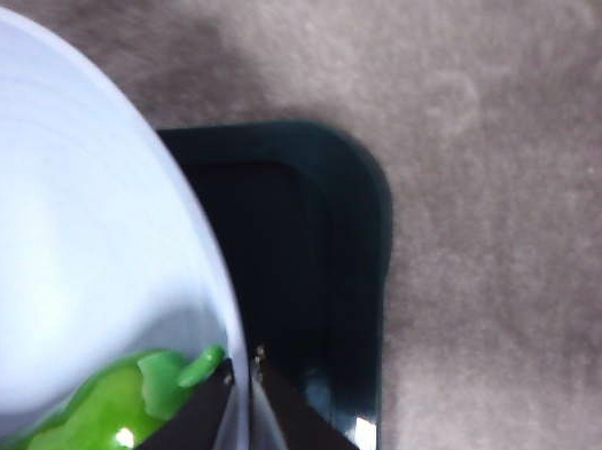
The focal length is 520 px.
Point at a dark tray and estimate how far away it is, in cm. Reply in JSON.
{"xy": [295, 197], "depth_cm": 13.6}
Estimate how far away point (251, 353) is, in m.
0.149
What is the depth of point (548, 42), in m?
0.108
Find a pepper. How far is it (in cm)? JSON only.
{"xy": [126, 400], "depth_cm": 13.3}
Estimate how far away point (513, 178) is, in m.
0.115
